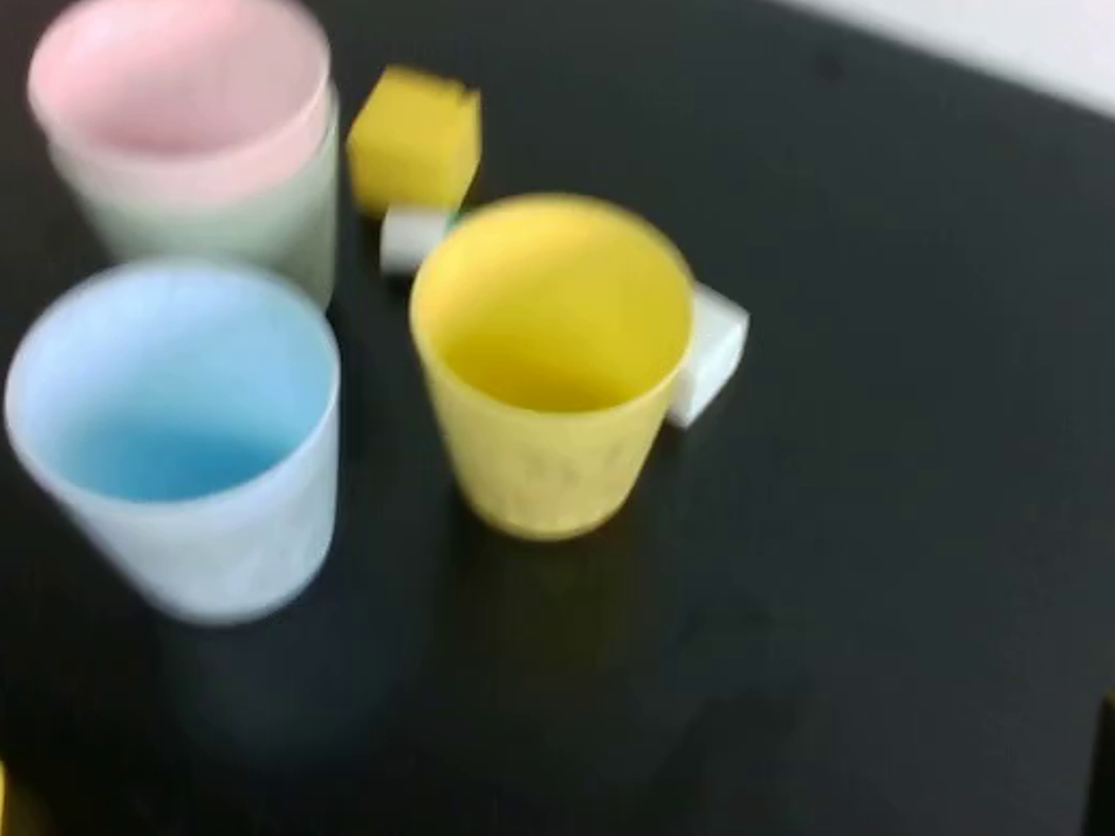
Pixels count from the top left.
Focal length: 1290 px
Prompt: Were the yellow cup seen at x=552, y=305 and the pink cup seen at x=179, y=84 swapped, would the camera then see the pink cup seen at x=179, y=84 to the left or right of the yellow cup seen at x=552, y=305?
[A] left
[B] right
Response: B

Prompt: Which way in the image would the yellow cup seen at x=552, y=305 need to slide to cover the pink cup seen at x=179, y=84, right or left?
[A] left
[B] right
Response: A

